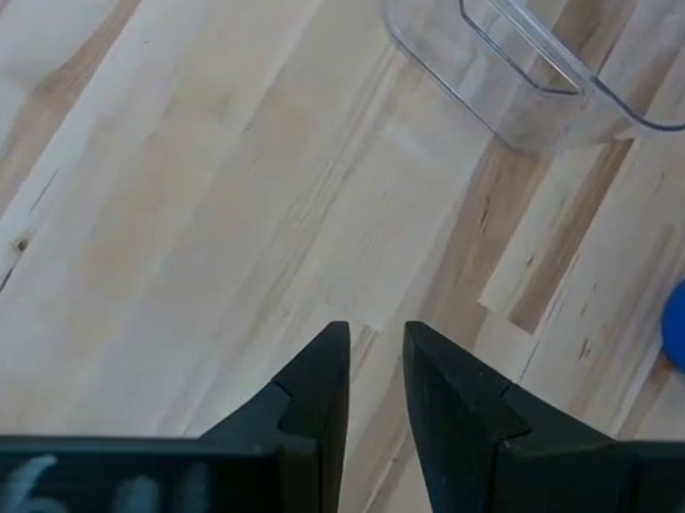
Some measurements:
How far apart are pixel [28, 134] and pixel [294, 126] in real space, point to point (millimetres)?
Approx. 150 millimetres
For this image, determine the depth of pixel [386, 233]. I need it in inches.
Approx. 11.7 inches
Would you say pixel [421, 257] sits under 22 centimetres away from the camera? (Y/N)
N
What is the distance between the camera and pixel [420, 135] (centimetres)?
Approx. 30.1 centimetres
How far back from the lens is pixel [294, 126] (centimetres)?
Approx. 28.9 centimetres
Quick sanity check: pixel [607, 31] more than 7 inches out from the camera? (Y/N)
Y
